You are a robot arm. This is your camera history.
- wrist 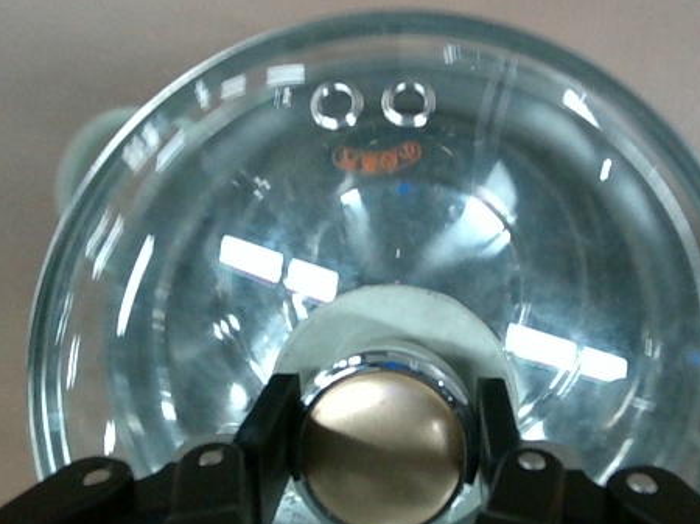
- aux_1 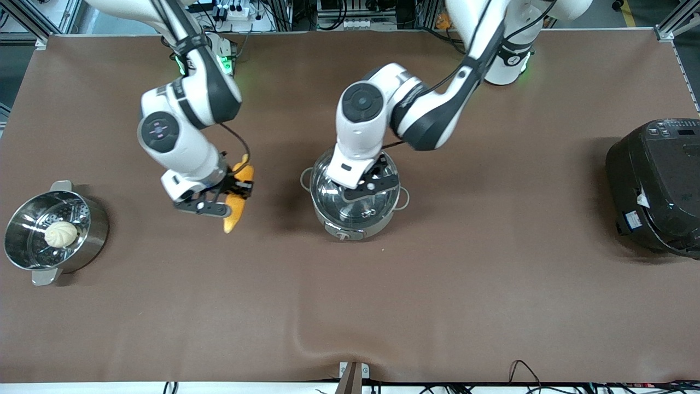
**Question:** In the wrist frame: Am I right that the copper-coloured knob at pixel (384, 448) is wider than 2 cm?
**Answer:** yes

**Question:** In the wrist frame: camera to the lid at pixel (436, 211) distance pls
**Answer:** approximately 18.6 cm

